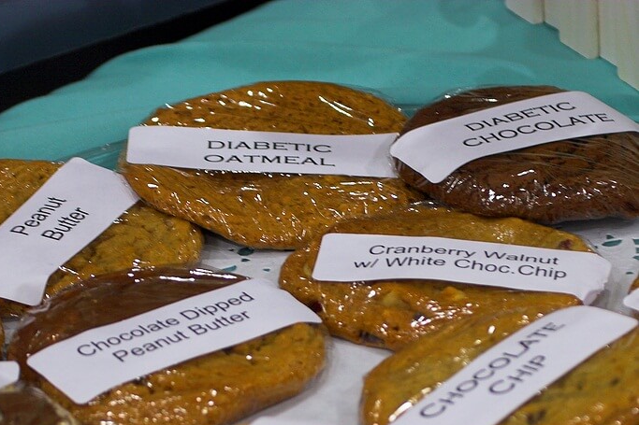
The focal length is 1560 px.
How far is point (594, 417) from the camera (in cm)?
30.8
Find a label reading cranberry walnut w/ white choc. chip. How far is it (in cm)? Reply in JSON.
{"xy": [460, 264], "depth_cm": 36.2}
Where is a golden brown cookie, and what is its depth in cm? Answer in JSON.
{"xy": [417, 297], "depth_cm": 35.6}
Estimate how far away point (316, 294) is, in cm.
36.7
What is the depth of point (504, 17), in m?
0.506
